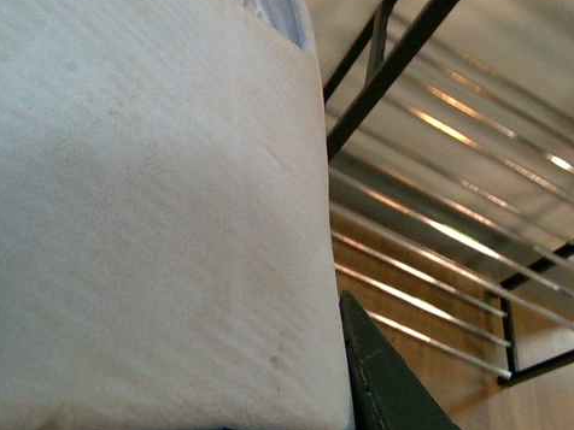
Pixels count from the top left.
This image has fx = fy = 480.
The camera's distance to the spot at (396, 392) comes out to 6.9 cm.
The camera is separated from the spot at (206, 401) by 5.8 cm.
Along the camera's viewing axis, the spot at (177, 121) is 6.4 cm out.
